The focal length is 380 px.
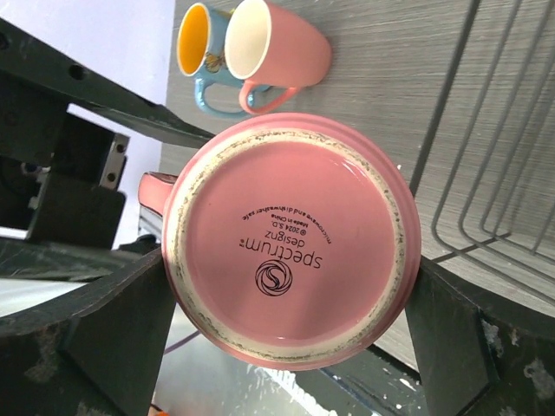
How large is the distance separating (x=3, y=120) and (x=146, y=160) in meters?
0.709

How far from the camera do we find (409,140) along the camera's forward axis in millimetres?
363

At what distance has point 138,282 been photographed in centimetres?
10.4

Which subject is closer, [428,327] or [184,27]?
[428,327]

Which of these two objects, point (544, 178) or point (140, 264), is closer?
point (140, 264)

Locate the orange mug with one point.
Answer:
(198,39)

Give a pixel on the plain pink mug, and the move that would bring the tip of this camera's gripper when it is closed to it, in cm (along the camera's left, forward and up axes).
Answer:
(278, 43), offset (0.3, 22.5, 18.2)

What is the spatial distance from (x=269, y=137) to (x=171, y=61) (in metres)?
0.749

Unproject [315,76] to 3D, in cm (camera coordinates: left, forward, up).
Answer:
(-4.4, 43.6, 15.3)

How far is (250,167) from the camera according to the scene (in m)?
0.117

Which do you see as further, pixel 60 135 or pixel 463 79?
pixel 463 79

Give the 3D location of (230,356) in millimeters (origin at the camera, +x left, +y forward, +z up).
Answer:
(77, 621, -246)

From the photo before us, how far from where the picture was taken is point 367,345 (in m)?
0.118

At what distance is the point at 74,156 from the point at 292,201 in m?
0.171

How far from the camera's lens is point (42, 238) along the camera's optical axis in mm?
204

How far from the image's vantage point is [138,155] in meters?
0.862

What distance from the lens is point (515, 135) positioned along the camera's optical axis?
28.9 cm

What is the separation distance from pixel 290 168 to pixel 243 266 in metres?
0.035

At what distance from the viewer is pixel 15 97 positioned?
0.622 ft
